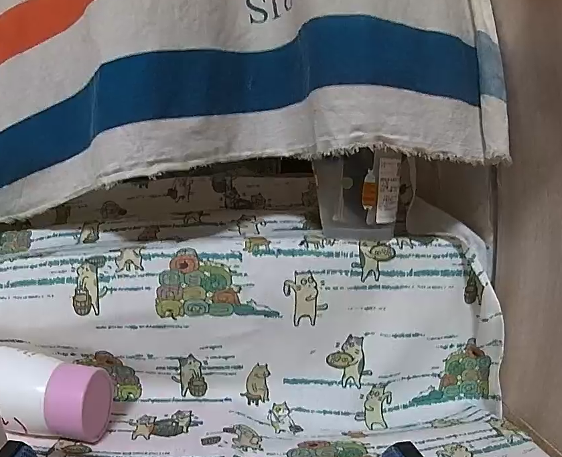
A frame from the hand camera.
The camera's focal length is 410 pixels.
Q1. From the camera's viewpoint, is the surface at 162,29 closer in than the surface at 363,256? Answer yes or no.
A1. Yes.

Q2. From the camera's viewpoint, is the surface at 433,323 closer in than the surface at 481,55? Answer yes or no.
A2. No.

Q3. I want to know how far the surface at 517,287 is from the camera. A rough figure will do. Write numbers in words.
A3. Thirty-six centimetres.

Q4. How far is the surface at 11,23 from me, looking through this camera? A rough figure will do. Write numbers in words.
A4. Thirty-six centimetres.

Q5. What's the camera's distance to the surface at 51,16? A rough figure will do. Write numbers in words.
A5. Thirty-six centimetres.

